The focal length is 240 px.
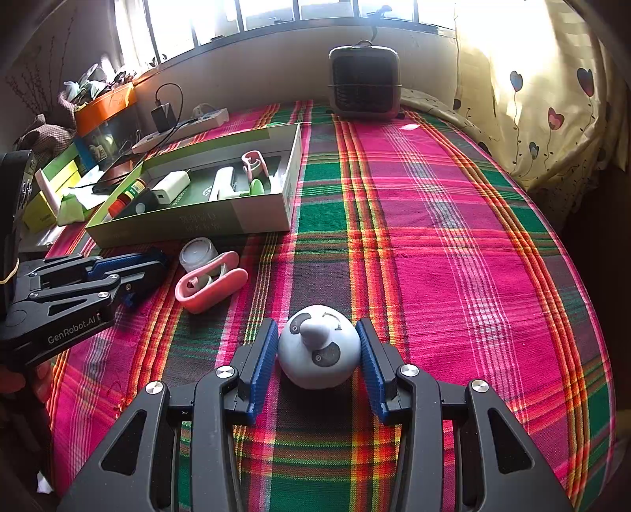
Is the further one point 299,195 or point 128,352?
point 299,195

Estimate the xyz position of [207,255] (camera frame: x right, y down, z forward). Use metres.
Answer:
(-0.072, -0.006, 0.153)

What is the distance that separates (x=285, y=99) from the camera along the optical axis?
49.7 centimetres

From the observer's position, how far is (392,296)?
138 millimetres

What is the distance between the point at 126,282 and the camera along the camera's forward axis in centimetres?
12.6

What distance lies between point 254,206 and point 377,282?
0.319 ft

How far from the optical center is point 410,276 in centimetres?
14.5

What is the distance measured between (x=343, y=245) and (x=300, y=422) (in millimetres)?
115

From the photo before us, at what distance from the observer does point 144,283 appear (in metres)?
0.142

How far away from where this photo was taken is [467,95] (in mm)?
370

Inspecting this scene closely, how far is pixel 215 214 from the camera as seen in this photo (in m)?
0.168

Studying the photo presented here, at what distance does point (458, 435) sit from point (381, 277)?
10.5 centimetres

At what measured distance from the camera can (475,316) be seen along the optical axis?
120mm

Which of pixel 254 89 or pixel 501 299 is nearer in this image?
pixel 501 299

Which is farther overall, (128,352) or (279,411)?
(128,352)

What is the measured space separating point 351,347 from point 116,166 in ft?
1.750

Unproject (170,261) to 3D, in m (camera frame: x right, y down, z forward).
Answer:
(-0.119, -0.002, 0.177)

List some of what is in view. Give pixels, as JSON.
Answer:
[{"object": "heart-print curtain", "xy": [552, 99]}]
